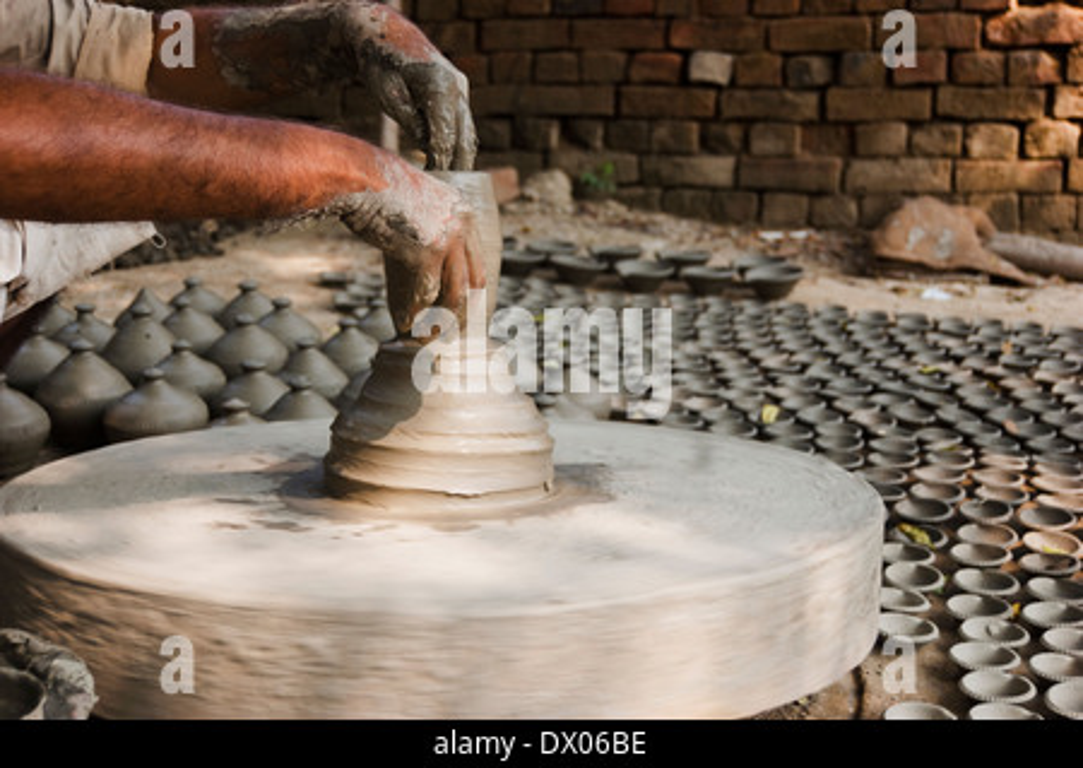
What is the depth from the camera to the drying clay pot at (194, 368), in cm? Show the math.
Opposite edges: (167, 355), (218, 394)
True size across the line of sight ≈ 18.5 cm
Apparent size = √((218 − 167)² + (394 − 355)²) = 64 px
Focal length ≈ 1230 px
Depth = focal length × true size / apparent size = 1230 × 18.5 / 64 = 355.5 cm
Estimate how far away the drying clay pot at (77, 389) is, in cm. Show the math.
Opposite edges: (117, 369), (56, 443)
True size across the line of sight ≈ 26.0 cm
Apparent size = √((117 − 56)² + (443 − 369)²) = 96 px
Depth = focal length × true size / apparent size = 1230 × 26.0 / 96 = 333.1 cm
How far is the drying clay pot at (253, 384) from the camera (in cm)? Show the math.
Opposite edges: (251, 361), (217, 404)
True size across the line of sight ≈ 15.0 cm
Apparent size = √((251 − 217)² + (404 − 361)²) = 55 px
Depth = focal length × true size / apparent size = 1230 × 15.0 / 55 = 335.5 cm
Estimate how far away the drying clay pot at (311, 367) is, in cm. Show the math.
Opposite edges: (289, 354), (348, 383)
True size across the line of sight ≈ 19.4 cm
Apparent size = √((348 − 289)² + (383 − 354)²) = 66 px
Depth = focal length × true size / apparent size = 1230 × 19.4 / 66 = 361.5 cm
